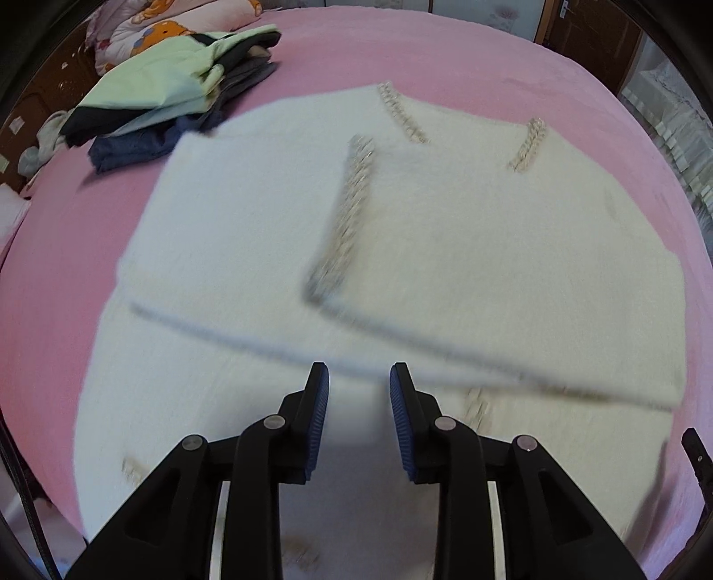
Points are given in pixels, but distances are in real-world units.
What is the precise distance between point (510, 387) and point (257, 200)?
21.5cm

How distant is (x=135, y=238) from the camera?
189mm

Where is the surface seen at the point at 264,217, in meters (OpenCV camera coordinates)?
(-0.066, -0.062, 0.188)

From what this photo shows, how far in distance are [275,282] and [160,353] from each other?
3.88 inches

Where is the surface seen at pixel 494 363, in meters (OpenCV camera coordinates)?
(0.076, 0.033, 0.134)

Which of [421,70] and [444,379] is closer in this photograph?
[444,379]

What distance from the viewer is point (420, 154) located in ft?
0.620

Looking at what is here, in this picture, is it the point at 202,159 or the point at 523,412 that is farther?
the point at 202,159

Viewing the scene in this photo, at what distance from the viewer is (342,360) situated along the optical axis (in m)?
0.148

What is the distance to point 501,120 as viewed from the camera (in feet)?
0.781

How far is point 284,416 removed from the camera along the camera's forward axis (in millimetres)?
81

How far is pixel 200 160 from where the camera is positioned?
218 millimetres

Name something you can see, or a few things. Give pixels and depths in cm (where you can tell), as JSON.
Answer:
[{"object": "pink bed", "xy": [446, 59]}, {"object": "white fuzzy garment", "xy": [446, 246], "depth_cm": 16.0}]

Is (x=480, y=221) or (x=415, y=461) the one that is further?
(x=480, y=221)

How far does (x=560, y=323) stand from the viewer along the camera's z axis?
0.453 feet

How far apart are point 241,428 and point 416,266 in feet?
0.460

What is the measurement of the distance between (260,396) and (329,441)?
0.048 metres

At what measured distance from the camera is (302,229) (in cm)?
18.1
